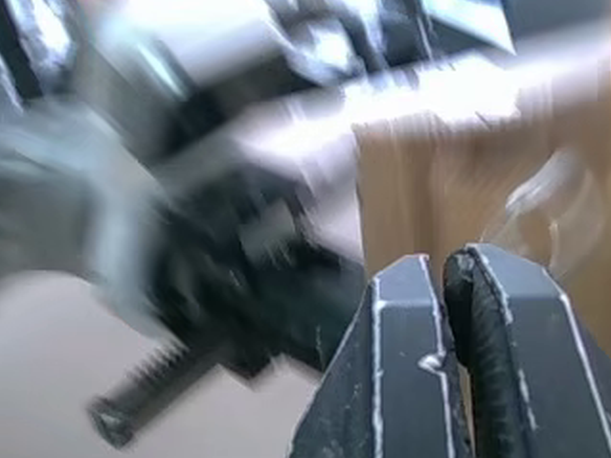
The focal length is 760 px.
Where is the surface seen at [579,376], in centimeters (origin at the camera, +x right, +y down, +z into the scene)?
(2.5, 1.3, 6.7)

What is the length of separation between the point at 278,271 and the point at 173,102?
55 millimetres

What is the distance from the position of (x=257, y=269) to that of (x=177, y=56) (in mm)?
62

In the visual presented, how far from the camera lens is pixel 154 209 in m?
0.225

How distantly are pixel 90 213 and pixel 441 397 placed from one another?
203 millimetres

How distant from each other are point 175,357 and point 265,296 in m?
0.045

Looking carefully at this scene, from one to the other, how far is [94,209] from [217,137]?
2.31 inches

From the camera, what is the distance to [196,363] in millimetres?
242

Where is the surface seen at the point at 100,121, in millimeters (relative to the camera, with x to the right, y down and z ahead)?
(-58, -31, 218)

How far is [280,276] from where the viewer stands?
0.218 metres

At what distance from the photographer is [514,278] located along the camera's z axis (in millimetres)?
80

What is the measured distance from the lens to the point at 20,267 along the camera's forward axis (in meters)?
0.277

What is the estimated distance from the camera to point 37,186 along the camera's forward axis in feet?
0.850

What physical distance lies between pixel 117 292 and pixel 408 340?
18.7 cm

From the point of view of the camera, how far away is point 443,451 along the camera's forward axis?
2.45 inches

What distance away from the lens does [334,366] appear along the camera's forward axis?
7.5cm

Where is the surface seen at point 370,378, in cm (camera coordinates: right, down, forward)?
(0.6, 1.4, 7.0)

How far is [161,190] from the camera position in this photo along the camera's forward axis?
0.221 m
